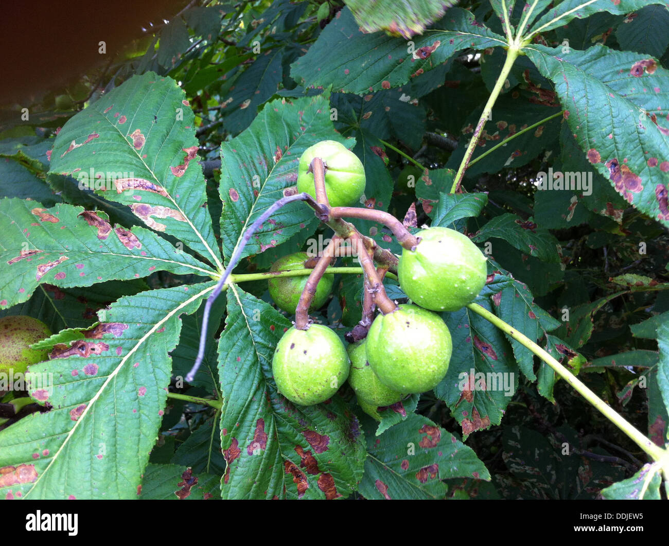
[request] What's your best estimate of how long the brown woody stem at (314, 284) is?
[A] 0.03 metres
[B] 0.05 metres
[reply] B
[request] How much jaw opening does the cluster of green fruit at (389, 336) require?
[A] 0.11 metres
[B] 0.06 metres
[reply] A
[request] Not the length, the width: how wide is the green chestnut fruit at (442, 270)?
[A] 0.02 metres
[B] 0.04 metres
[reply] B
